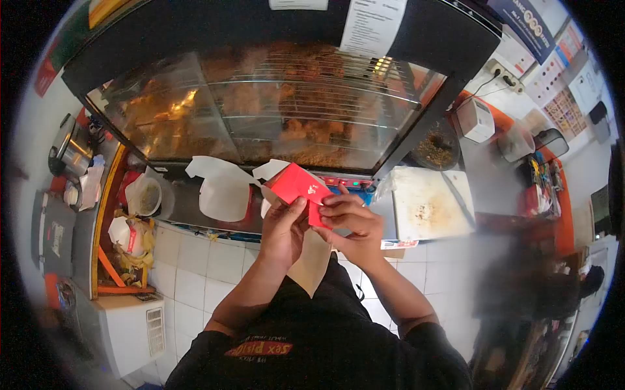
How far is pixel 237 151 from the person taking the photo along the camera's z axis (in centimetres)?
58.9

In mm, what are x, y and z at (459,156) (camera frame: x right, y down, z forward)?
(685, -165, 787)

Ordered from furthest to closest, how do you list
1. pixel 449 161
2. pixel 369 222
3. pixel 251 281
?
pixel 449 161 > pixel 251 281 > pixel 369 222

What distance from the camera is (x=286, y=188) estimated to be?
326mm

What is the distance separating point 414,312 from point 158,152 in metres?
0.943

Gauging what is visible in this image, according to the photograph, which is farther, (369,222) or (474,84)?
(474,84)

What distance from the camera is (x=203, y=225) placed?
0.887 m

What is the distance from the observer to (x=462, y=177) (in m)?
0.797

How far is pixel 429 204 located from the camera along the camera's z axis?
721 mm

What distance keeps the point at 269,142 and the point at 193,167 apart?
27.0 cm

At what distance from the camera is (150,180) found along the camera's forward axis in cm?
60.7

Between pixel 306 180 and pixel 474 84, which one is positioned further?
pixel 474 84

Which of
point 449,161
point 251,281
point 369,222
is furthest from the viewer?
point 449,161

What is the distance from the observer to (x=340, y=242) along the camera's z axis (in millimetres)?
297

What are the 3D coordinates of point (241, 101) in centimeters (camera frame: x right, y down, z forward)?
(-18.5, -21.4, 42.8)

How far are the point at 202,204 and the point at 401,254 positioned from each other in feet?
3.883

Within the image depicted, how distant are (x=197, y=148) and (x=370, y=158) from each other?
1.907ft

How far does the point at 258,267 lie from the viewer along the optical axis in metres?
0.314

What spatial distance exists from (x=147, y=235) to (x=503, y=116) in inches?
101.77

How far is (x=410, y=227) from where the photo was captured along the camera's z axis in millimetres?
683

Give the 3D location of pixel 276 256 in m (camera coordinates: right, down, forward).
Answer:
(-0.066, 0.108, 0.308)

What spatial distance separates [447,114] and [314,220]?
975 mm

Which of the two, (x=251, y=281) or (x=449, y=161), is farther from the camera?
(x=449, y=161)
